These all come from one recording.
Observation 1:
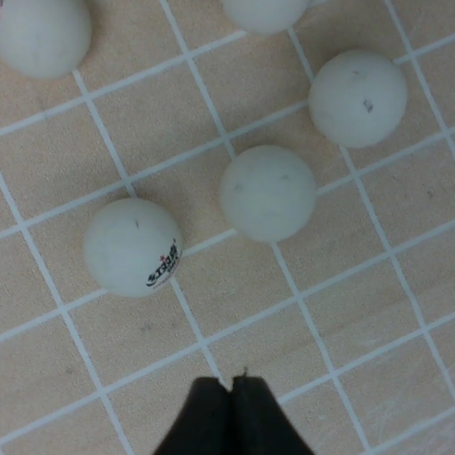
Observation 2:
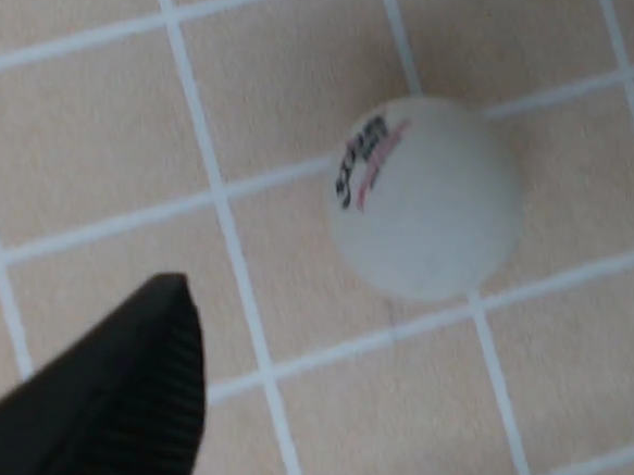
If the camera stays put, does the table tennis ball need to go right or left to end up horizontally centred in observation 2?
left

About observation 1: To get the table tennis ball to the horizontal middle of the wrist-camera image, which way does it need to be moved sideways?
left

